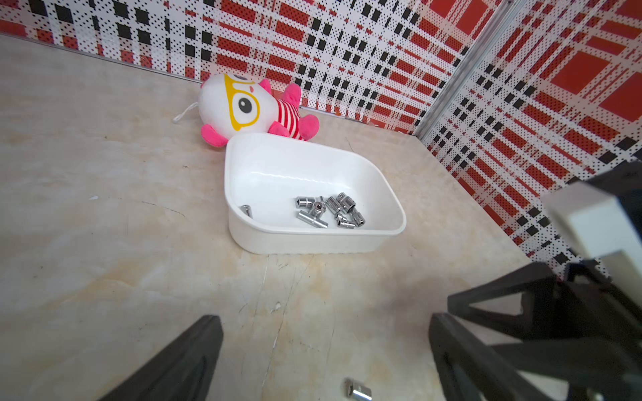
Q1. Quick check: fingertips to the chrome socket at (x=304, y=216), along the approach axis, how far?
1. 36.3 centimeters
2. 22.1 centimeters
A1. 2

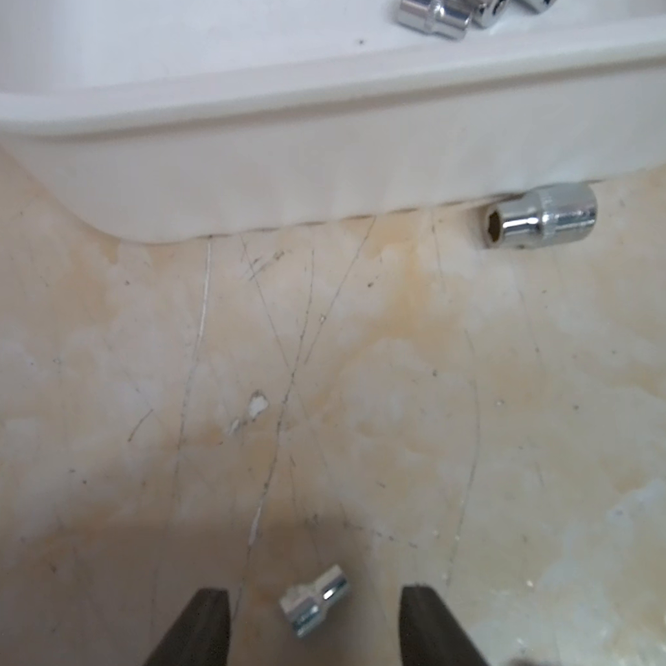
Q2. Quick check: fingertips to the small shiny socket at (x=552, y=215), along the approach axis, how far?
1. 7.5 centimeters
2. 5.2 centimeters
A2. 1

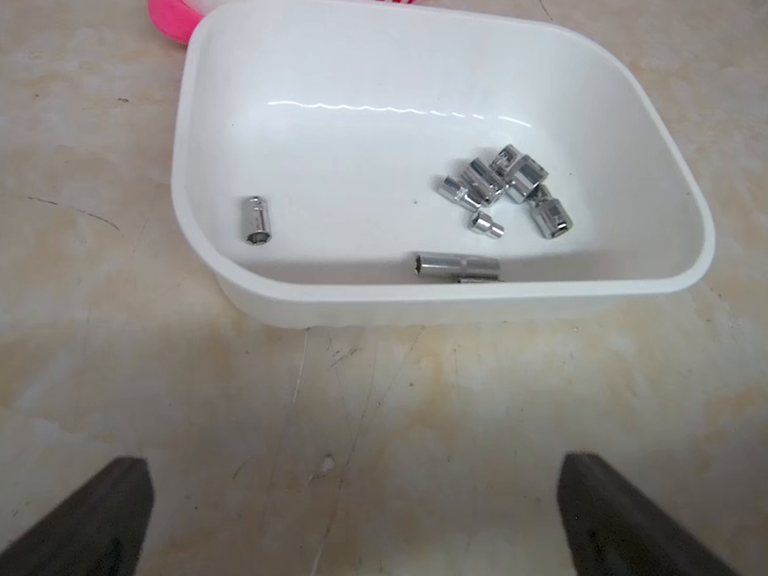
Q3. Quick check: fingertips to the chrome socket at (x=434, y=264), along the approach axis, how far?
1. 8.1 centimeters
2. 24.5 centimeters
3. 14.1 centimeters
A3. 3

